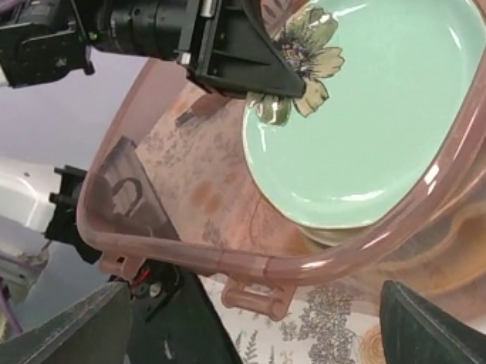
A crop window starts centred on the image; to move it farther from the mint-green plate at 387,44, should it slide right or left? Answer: left
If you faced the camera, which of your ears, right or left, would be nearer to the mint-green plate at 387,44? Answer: left
